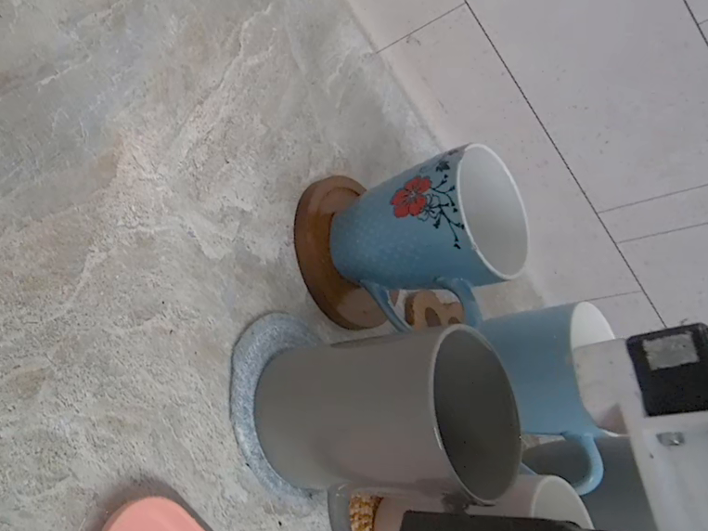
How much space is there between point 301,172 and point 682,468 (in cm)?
28.4

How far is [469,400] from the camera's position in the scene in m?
0.392

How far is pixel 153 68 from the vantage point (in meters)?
0.387

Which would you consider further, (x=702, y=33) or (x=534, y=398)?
(x=702, y=33)

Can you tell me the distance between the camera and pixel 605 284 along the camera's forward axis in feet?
2.568

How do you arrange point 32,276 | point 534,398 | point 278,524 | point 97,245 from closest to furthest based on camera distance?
point 32,276
point 97,245
point 278,524
point 534,398

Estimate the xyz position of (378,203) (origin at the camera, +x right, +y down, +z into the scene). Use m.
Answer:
(0.011, -0.039, 0.455)

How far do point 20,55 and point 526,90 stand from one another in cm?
48.1

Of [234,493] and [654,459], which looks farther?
[234,493]

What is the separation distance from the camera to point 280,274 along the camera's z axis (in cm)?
44.8

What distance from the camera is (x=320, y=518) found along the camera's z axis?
0.434 meters

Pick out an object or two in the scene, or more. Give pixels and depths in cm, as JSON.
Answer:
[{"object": "plain blue mug", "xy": [545, 366], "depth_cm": 49.7}, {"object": "grey-blue coaster", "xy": [246, 394], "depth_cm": 39.2}, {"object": "flowered blue mug", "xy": [424, 231], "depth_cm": 42.7}, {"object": "dark brown disc", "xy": [317, 240], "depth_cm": 47.2}]

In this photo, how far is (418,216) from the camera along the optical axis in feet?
1.404

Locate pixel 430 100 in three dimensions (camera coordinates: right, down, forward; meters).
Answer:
(0.066, -0.154, 0.687)

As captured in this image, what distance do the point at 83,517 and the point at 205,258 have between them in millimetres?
162

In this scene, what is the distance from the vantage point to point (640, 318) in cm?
80.1

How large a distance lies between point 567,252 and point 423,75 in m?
0.232

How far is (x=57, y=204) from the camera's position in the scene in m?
0.310
